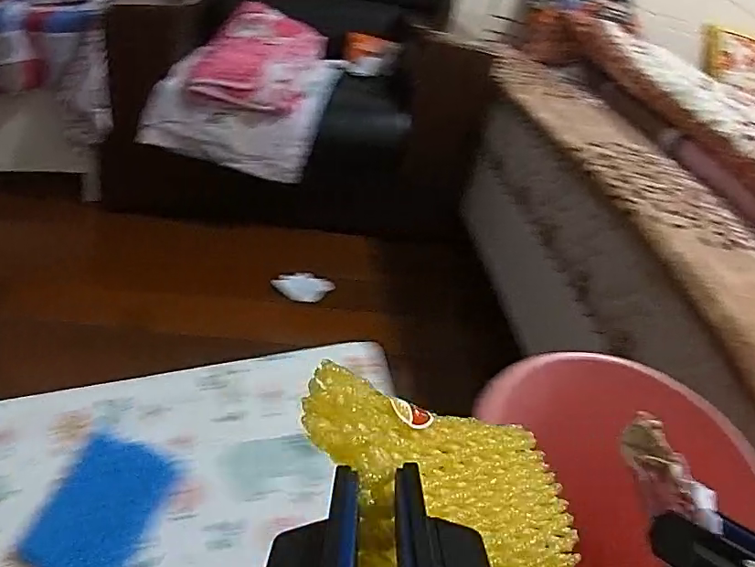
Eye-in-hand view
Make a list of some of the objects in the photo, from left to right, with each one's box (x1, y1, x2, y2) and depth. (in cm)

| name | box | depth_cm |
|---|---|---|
| pink folded cloth | [185, 2, 326, 115] | 113.3 |
| white crumpled tissue | [271, 273, 335, 304] | 124.0 |

